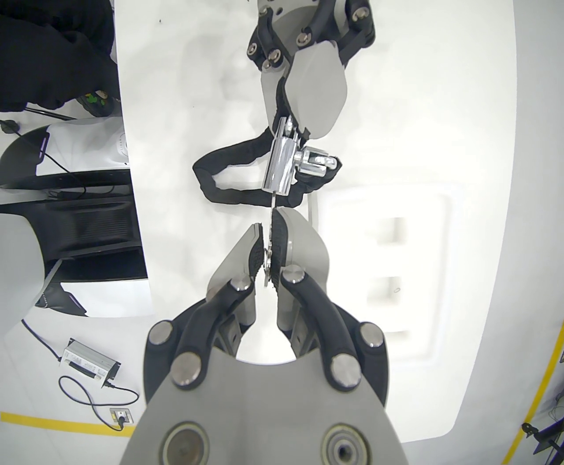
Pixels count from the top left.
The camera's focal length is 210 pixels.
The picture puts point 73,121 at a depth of 52.8 centimeters.
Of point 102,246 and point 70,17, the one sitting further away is point 102,246.
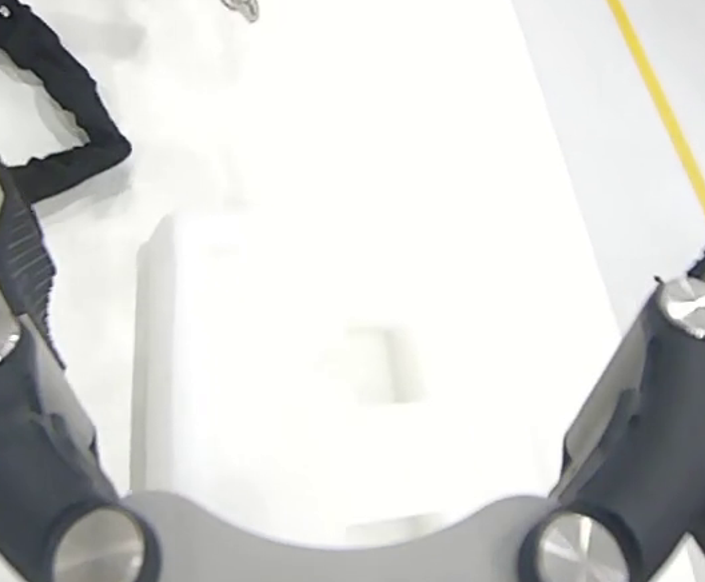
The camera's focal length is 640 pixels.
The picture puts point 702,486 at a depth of 7.5 centimeters.
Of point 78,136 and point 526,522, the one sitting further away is point 78,136.
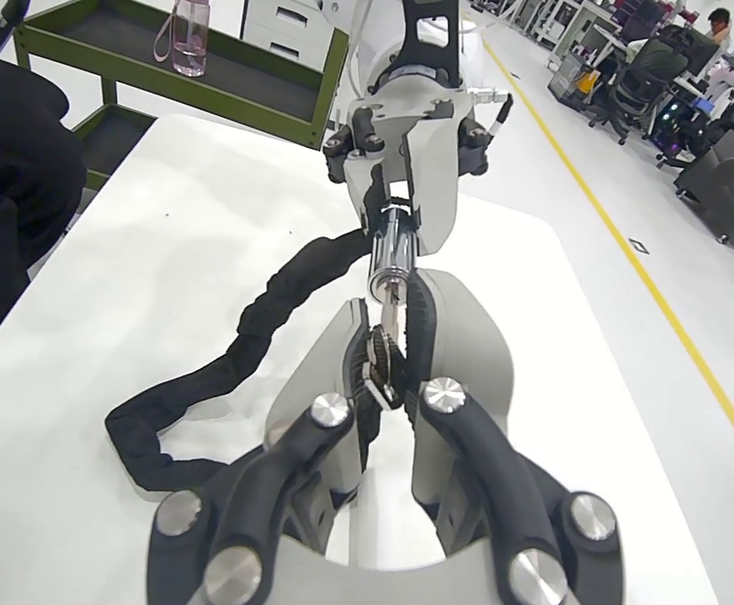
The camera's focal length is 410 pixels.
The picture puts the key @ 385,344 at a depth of 11.1 centimeters.
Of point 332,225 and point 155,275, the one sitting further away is point 332,225.
